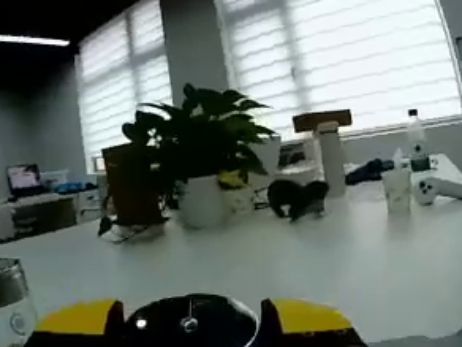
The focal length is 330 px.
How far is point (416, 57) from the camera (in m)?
1.714
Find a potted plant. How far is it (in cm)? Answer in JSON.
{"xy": [196, 141], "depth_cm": 82.7}
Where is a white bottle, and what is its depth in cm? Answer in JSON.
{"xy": [415, 130], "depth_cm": 83.2}
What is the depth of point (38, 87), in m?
4.951
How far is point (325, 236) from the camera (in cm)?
56.4
